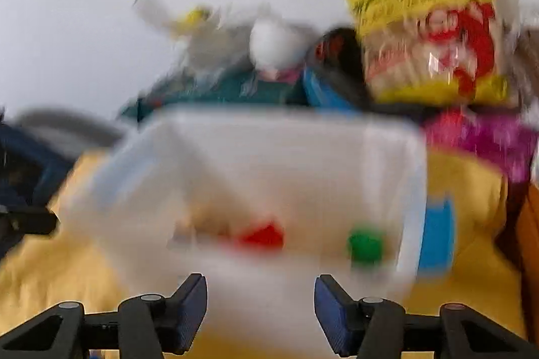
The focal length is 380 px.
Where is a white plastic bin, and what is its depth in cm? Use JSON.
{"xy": [323, 176], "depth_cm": 36.5}
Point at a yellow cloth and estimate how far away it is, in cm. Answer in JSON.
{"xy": [43, 273], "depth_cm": 39.7}
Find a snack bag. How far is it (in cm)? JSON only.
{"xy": [426, 19], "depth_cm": 42.0}
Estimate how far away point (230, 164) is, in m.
0.400
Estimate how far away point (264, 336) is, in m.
0.289
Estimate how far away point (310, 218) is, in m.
0.400
